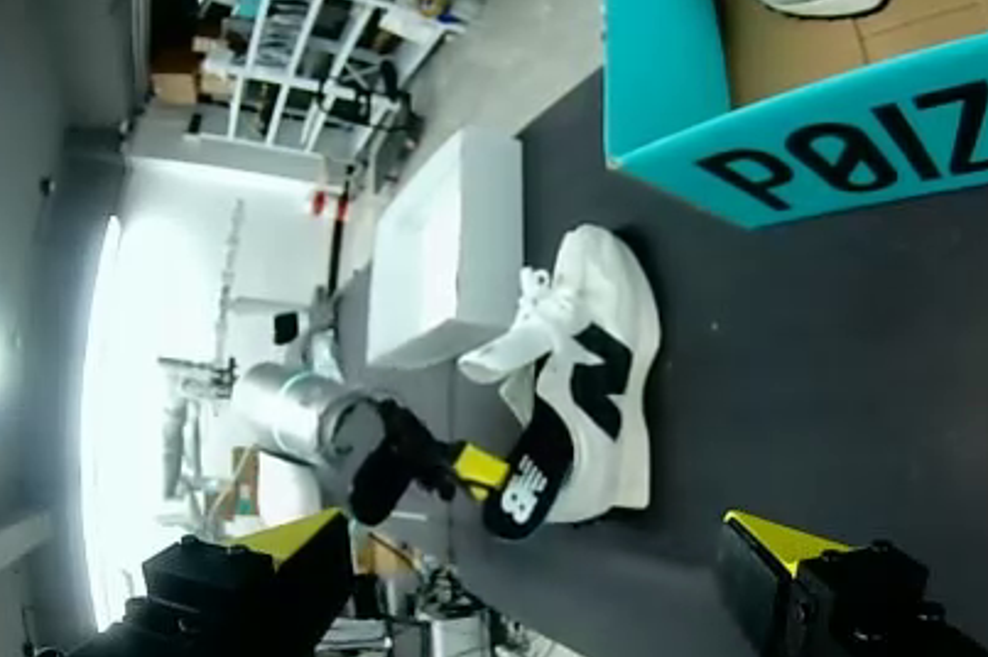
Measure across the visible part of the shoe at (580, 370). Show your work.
Real size: about 24.0 cm
Edge pixels: (525, 273), (649, 491)
Size in pixels = sqrt((649 - 525)^2 + (491 - 273)^2) = 251 px
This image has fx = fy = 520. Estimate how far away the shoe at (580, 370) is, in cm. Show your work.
Distance = focal length * real size / size in pixels = 520 * 24.0 / 251 = 49.7 cm
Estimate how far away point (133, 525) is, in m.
3.30
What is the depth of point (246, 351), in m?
4.07
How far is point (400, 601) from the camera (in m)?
2.26
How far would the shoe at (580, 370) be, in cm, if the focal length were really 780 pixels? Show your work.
Distance = focal length * real size / size in pixels = 780 * 24.0 / 251 = 74.6 cm
